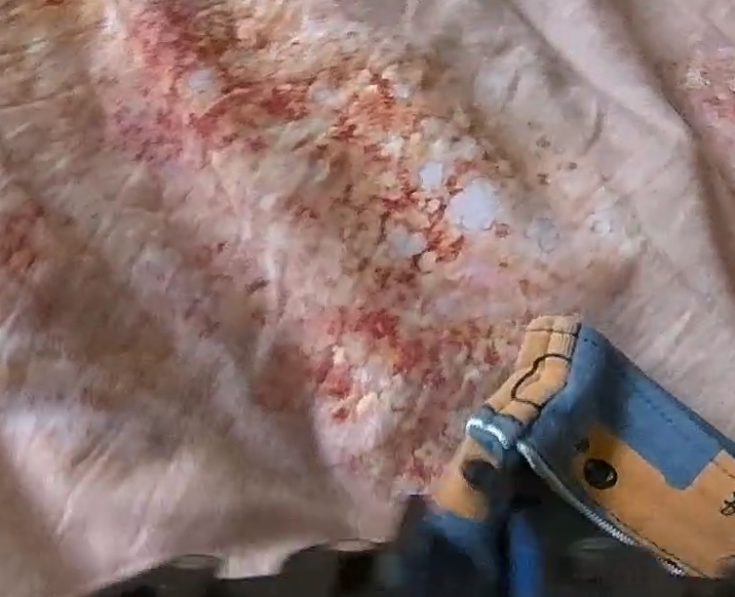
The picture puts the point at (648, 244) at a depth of 18.6 centimeters.
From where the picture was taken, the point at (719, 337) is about 17.7 centimeters away.
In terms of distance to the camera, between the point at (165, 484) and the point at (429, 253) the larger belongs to the point at (429, 253).
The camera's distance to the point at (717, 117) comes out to 22.5 centimeters.
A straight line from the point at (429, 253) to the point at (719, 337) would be 7.9 centimeters long.
